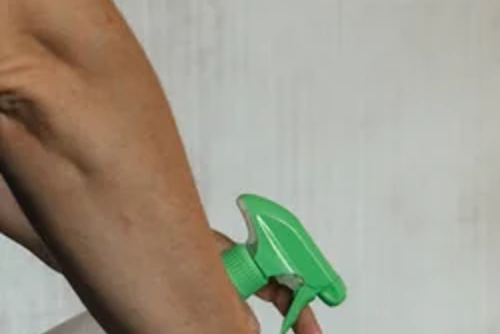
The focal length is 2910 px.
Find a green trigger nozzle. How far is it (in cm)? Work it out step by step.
Location: (281, 261)
Endpoints: (237, 201), (331, 307)
Span in pixels = √((331 - 237)² + (307 - 201)²) = 142 px
True span ≈ 9.9 cm
Depth = focal length × true span / span in pixels = 2910 × 9.9 / 142 = 202.9 cm
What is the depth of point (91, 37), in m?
1.653
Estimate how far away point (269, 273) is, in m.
2.035
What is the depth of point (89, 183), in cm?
168.2
